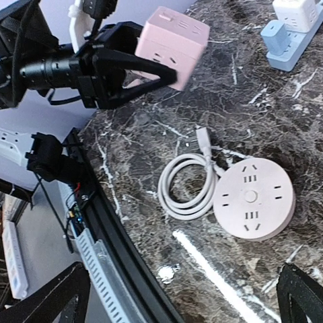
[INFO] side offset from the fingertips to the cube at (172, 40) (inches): 0.5 left
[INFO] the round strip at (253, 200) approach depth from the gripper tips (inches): 6.0
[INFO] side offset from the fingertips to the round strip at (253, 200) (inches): 3.2 right
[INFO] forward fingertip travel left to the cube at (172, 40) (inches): 6.2
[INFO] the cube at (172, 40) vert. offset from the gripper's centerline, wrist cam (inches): 4.1 up
